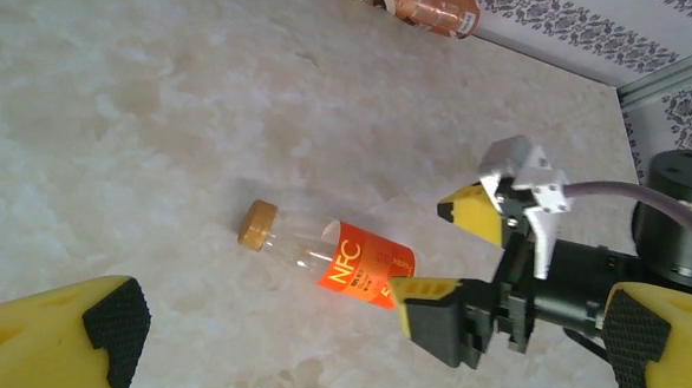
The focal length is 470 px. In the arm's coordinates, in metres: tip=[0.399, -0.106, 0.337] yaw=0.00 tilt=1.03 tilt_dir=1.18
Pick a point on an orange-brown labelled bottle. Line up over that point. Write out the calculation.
Orange-brown labelled bottle: at (352, 262)
Going straight down, the gripper lands at: (136, 341)
Offset right in the picture ~ 0.143 m
Offset up in the picture ~ 0.063 m
Picture right, in the arm's axes = (cos(yaw), sin(yaw)) = (cos(0.00), sin(0.00)) = (1.000, 0.000)
Picture up, in the arm's axes = (-sin(yaw), cos(yaw)) = (0.000, 1.000)
Move = offset right * picture right + offset up * picture up = 0.143 * (1.000, 0.000) + 0.063 * (0.000, 1.000) = (0.143, 0.063) m
Target = tip + move = (0.399, -0.106) + (0.143, 0.063) = (0.542, -0.043) m
Distance to move = sqrt(0.143**2 + 0.063**2) = 0.156 m
Lined up before the move (within 0.02 m)? 0.156 >= 0.02, so no
